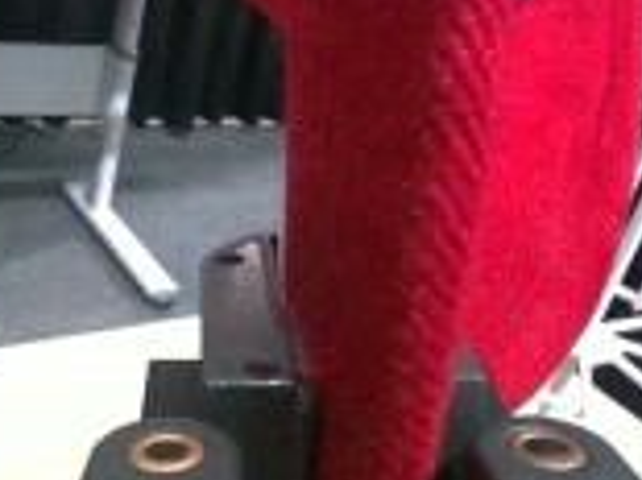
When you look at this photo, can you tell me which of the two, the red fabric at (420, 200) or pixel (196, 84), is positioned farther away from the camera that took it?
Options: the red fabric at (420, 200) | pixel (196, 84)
pixel (196, 84)
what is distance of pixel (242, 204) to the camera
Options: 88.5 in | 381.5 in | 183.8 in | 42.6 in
88.5 in
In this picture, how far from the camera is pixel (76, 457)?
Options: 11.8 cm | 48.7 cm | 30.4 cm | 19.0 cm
48.7 cm
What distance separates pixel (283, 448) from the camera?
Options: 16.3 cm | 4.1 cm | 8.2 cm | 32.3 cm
8.2 cm
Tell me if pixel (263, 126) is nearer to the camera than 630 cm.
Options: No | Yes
Yes
